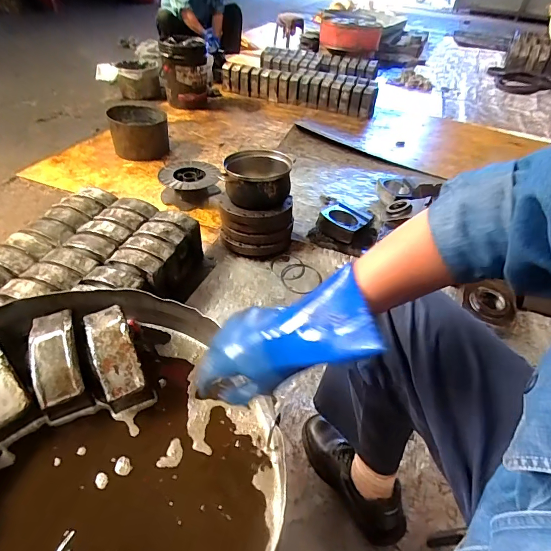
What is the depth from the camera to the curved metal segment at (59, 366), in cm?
57.5
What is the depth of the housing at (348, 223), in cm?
145.8
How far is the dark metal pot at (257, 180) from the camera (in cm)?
131.6
